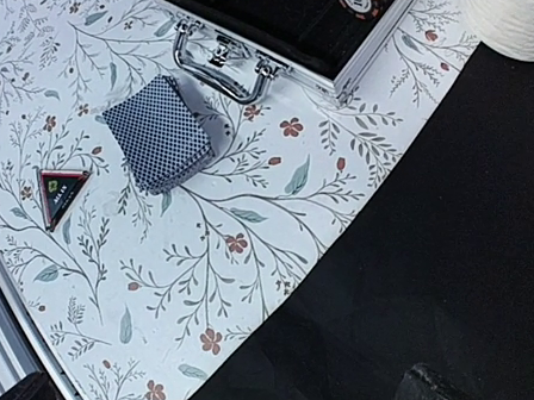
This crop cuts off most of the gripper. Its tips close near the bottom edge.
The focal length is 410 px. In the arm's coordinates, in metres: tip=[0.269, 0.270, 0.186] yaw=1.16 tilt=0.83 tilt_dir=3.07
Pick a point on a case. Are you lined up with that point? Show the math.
Case: at (280, 22)
Where the gripper would land if lowered vertically: (319, 347)
Error right in the picture ≈ -0.006 m
Error up in the picture ≈ 0.260 m
Picture right, in the arm's axes = (cos(yaw), sin(yaw)) = (cos(1.16), sin(1.16)) = (0.399, 0.917)
Picture up, in the arm's axes = (-sin(yaw), cos(yaw)) = (-0.917, 0.399)
Move = error right × picture right + error up × picture up = -0.006 × (0.399, 0.917) + 0.260 × (-0.917, 0.399) = (-0.241, 0.098) m
New position = tip + move = (0.269, 0.270) + (-0.241, 0.098) = (0.028, 0.368) m
Length of the move = √((-0.241)² + 0.098²) = 0.260 m
Lined up (within 0.02 m)? 0.260 ≥ 0.02, so no
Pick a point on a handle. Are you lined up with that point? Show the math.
Handle: at (266, 72)
Where the gripper would land if lowered vertically: (319, 347)
Error right in the picture ≈ -0.019 m
Error up in the picture ≈ 0.197 m
Picture right, in the arm's axes = (cos(yaw), sin(yaw)) = (cos(1.16), sin(1.16)) = (0.399, 0.917)
Picture up, in the arm's axes = (-sin(yaw), cos(yaw)) = (-0.917, 0.399)
Move = error right × picture right + error up × picture up = -0.019 × (0.399, 0.917) + 0.197 × (-0.917, 0.399) = (-0.188, 0.061) m
New position = tip + move = (0.269, 0.270) + (-0.188, 0.061) = (0.081, 0.331) m
Length of the move = √((-0.188)² + 0.061²) = 0.198 m
Lined up (within 0.02 m)? 0.198 ≥ 0.02, so no
